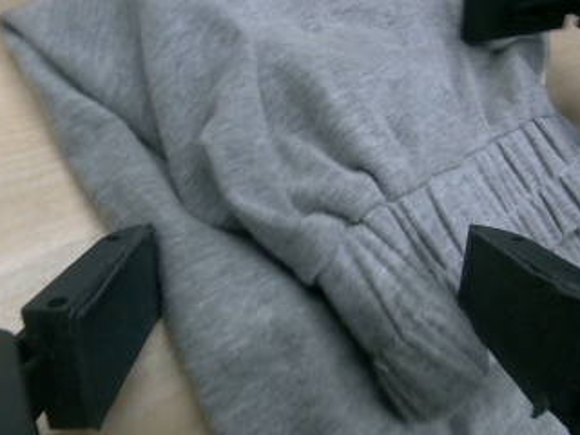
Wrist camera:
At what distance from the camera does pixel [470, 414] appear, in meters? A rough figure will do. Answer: 0.09
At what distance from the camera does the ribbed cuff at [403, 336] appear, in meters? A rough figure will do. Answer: 0.09
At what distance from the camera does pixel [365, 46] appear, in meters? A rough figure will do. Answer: 0.14
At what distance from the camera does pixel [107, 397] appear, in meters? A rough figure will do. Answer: 0.07
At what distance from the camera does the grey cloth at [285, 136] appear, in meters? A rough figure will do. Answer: 0.10
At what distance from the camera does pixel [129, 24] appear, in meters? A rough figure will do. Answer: 0.10
